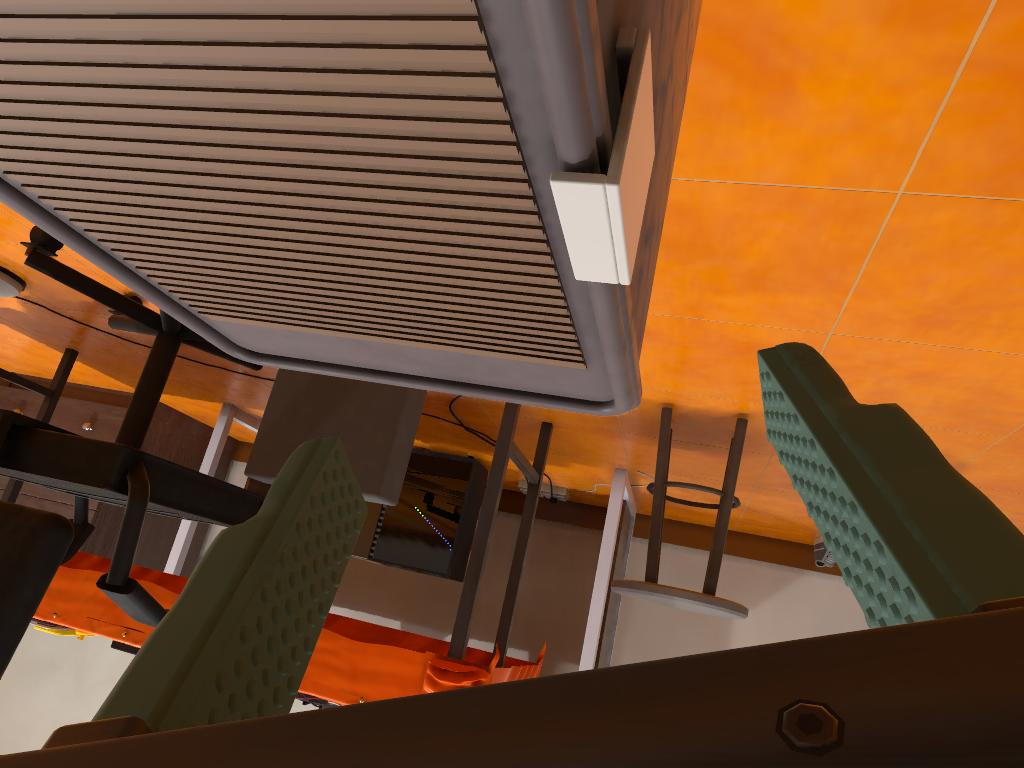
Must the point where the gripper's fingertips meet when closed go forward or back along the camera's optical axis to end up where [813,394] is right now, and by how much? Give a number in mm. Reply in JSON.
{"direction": "back", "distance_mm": 32}

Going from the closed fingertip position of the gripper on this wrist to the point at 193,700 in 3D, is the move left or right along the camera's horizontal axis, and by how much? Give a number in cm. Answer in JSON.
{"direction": "left", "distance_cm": 4.8}

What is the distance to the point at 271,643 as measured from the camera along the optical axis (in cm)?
11.1

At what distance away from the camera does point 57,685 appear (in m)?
3.35

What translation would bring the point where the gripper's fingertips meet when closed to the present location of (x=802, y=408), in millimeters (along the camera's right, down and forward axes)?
(39, -7, -34)

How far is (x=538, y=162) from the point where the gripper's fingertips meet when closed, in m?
0.10

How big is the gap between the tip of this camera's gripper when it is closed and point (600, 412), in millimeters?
281

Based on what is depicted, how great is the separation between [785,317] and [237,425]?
2.62m

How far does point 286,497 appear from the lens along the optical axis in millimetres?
134

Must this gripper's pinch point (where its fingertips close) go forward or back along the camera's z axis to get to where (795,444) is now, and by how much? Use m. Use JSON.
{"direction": "back", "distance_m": 0.031}

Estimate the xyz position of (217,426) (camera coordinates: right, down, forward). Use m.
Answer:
(-1.093, 0.158, 2.707)

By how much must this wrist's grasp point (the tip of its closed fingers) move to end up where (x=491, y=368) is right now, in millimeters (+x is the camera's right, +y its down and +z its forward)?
(-19, -19, 263)

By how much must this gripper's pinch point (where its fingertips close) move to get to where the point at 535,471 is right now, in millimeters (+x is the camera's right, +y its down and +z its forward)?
(53, 218, 1749)

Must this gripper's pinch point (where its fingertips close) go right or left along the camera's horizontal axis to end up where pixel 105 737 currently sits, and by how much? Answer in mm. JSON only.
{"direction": "left", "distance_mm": 55}

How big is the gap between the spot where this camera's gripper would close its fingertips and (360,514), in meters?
0.04

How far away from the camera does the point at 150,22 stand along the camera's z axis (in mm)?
193

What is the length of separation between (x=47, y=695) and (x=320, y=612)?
13.389ft

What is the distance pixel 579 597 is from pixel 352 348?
275.5 centimetres

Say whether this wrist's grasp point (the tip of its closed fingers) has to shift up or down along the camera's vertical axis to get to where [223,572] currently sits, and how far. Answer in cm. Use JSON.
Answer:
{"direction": "down", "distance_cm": 1.9}

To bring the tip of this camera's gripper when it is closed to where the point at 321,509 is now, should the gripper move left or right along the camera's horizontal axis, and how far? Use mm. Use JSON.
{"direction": "left", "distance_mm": 44}
